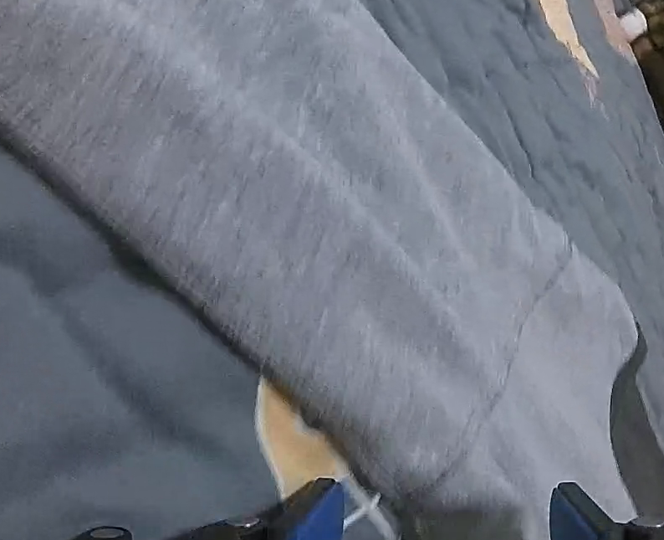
* **true distance pixel (174,342) to pixel (178,470) (centimeters):** 2.6
* **true distance pixel (224,327) to pixel (243,225) (centimeters):** 2.3
* **true distance pixel (158,462) to pixel (383,153) (centimeters):** 12.5
* **pixel (178,470) distance to camera (centimeters):** 11.9
* **pixel (174,342) distance to camera (centimeters):** 12.9
* **pixel (243,225) vs pixel (158,462) farther:** pixel (243,225)
* **pixel (245,336) z distance from camera (centimeters):** 14.2
